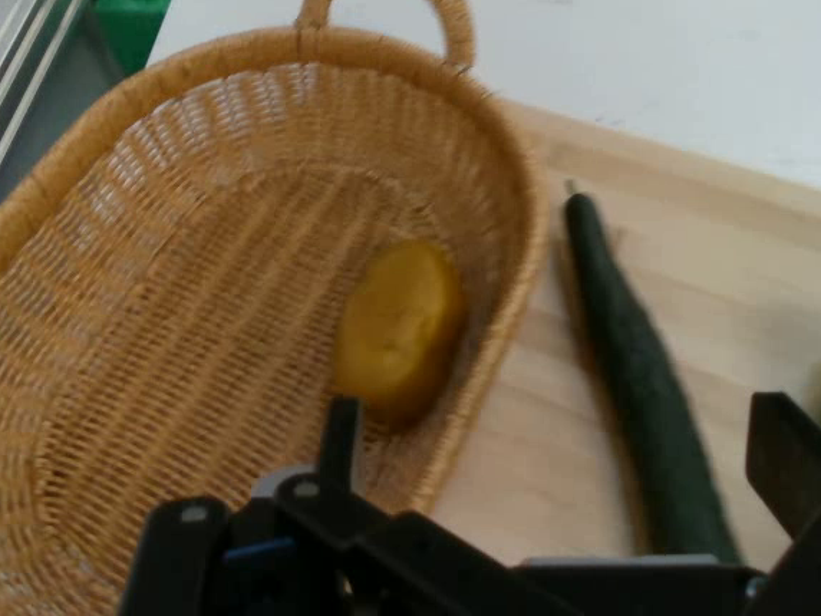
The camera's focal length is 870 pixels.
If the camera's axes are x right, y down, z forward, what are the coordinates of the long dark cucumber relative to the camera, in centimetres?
(12.4, 10.5, 36.5)
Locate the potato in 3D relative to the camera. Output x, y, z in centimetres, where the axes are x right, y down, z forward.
(0.7, 2.3, 39.7)
